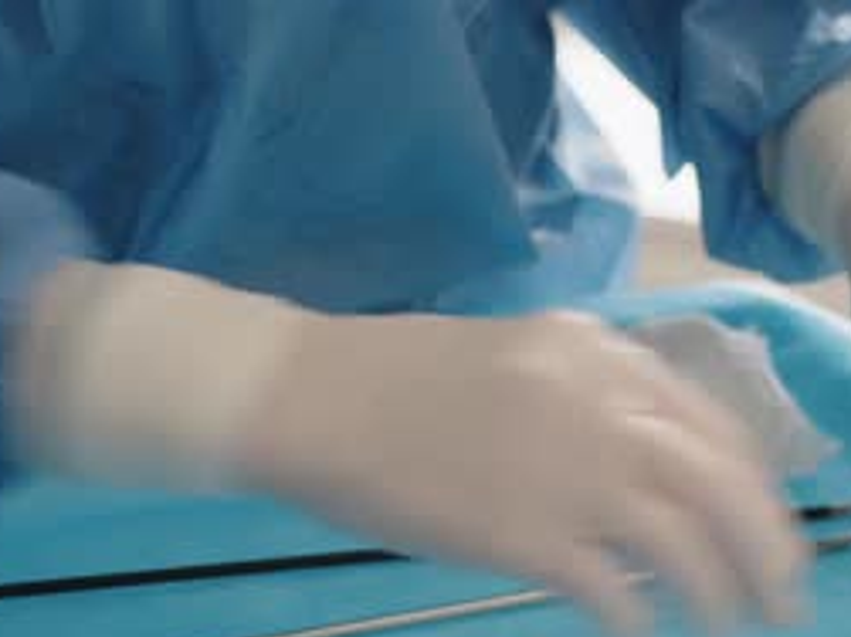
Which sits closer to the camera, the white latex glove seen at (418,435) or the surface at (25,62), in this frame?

white latex glove seen at (418,435)

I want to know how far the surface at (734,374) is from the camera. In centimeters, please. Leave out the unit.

122.9

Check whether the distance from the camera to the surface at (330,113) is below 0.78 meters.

nope

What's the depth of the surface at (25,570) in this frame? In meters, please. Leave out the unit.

1.170

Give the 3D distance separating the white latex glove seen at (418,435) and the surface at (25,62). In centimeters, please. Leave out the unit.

25.9

